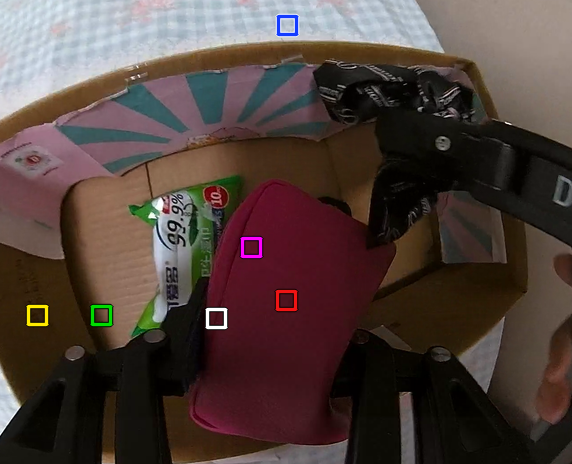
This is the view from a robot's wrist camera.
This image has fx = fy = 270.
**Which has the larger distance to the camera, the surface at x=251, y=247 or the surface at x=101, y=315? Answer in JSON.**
{"value": "surface at x=101, y=315"}

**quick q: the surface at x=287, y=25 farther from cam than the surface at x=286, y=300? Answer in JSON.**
{"value": true}

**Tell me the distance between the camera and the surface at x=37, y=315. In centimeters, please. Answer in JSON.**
{"value_cm": 9.8}

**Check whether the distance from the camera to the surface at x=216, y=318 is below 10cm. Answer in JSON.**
{"value": true}

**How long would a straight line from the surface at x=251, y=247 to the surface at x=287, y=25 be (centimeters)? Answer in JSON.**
{"value_cm": 18.0}

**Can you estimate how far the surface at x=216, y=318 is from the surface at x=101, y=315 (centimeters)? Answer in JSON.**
{"value_cm": 12.4}

